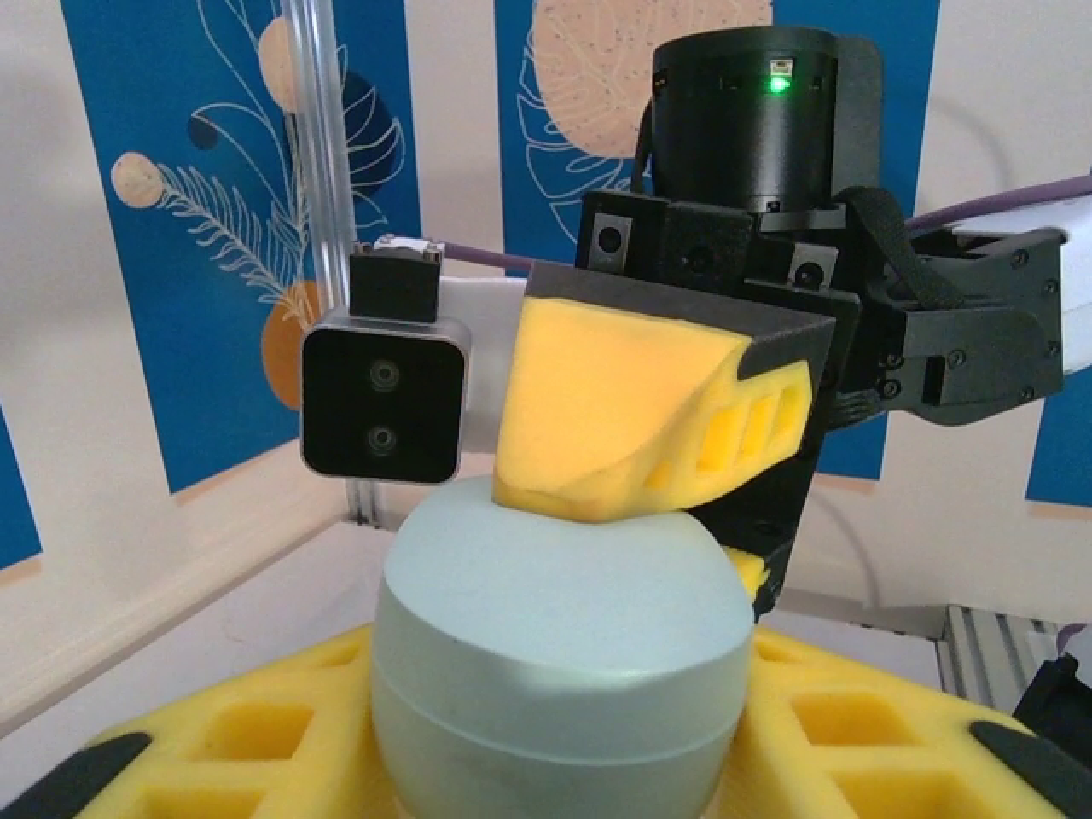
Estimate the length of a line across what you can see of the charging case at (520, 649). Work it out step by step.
Actual size ≈ 4.1 cm
Edges: (372, 646), (747, 656)
Size in pixels = √((747 - 372)² + (656 - 646)²) = 375 px
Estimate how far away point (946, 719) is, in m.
0.072
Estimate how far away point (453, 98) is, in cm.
74.5
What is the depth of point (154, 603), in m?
0.678
